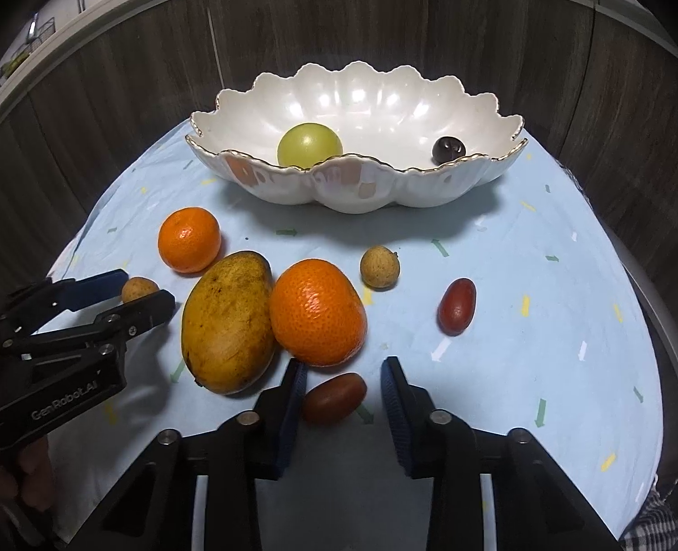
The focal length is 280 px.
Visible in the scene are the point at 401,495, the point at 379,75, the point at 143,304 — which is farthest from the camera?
the point at 379,75

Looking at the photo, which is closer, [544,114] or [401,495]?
[401,495]

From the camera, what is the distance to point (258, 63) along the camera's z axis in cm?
39.1

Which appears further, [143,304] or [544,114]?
[544,114]

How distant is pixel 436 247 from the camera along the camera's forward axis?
170mm

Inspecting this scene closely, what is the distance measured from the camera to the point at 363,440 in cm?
10.3

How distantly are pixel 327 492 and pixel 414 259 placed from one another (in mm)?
135

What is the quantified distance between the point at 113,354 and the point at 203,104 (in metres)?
0.520

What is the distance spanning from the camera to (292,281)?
109 millimetres

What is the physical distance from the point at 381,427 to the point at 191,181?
10.52 inches

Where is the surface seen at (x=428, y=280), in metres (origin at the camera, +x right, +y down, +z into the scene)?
(0.052, 0.003, 0.155)

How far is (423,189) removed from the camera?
0.137 m

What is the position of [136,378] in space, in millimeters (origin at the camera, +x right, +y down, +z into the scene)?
(-118, 57, 120)

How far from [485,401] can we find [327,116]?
319 millimetres

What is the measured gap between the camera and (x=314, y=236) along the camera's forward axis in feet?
0.591

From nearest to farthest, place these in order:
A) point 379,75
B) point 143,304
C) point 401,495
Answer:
1. point 401,495
2. point 143,304
3. point 379,75

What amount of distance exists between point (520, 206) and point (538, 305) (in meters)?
0.102

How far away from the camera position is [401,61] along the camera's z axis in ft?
1.553

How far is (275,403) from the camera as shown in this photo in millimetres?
85

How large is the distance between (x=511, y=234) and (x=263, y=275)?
173 millimetres

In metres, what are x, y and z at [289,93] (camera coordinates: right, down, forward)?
(-0.059, -0.218, 0.276)

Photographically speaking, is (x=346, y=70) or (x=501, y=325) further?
(x=346, y=70)

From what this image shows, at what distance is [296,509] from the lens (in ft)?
0.275
